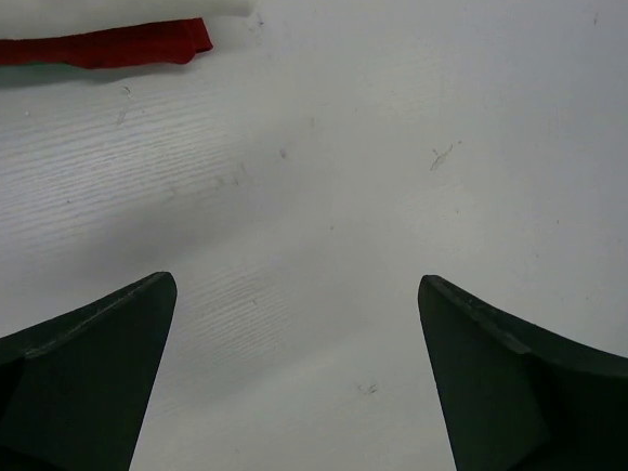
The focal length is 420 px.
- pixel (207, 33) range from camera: 25.6 centimetres.
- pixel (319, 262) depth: 30.3 centimetres.
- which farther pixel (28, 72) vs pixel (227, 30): Pixel (227, 30).
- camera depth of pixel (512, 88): 36.0 centimetres.
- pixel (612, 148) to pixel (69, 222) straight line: 47.4 centimetres.
